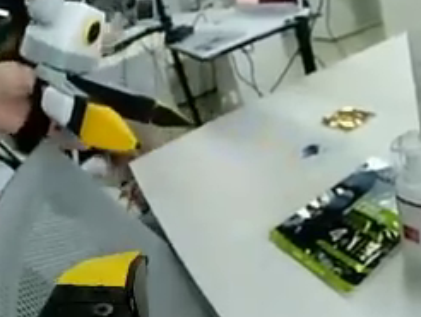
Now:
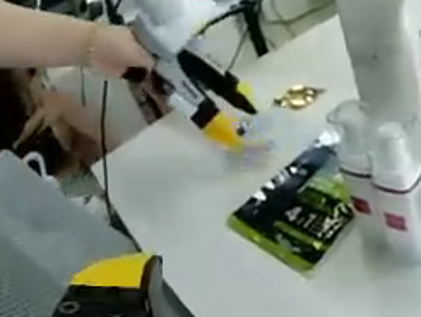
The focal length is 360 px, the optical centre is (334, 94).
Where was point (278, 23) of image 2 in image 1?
[325, 40]
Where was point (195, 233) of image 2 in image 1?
[235, 243]
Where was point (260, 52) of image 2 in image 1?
[309, 69]
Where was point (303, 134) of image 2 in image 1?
[351, 156]
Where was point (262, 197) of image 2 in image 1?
[306, 215]
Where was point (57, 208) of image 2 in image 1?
[96, 202]
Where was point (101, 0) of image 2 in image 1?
out of view
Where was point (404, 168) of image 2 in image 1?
out of view
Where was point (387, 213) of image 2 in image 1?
out of view
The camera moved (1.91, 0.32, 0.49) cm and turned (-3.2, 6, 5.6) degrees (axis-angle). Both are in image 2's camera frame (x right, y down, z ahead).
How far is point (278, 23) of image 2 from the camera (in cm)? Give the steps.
Match in image 1: (325, 40)
Lens distortion: small
Corrected for the turn = (325, 40) rotated by (3.2, -6, -5.6) degrees = (280, 22)
Parallax in x = 280 - 278 = 2 px, too small to triangulate
Depth by eye: about 379.1 cm
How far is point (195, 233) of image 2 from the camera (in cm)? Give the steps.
Match in image 1: (235, 243)
Lens distortion: too large to triangulate
Depth by eye: about 32.8 cm
